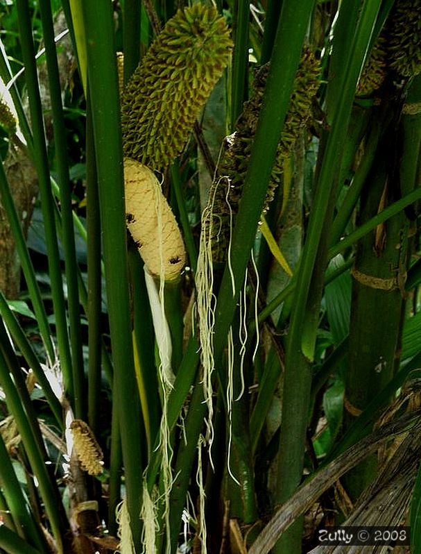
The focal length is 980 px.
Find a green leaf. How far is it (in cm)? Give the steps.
Pixel: (338, 301)
Opposite edges: (338, 255), (338, 343)
Size in the image = 343 − 255 = 88 px
Actual size ≈ 14.1 cm
Distance = focal length × actual size ÷ size in the image = 980 × 14.1 ÷ 88 = 157.0 cm
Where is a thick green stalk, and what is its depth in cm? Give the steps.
Pixel: (308, 264)
Opposite edges: (279, 551), (354, 5)
Size in the image = √((354 − 279)² + (551 − 5)²) = 551 px
Actual size ≈ 52.8 cm
Distance = focal length × actual size ÷ size in the image = 980 × 52.8 ÷ 551 = 93.9 cm
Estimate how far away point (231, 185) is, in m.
0.897
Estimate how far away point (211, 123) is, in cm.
128.2
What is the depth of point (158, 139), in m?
0.875
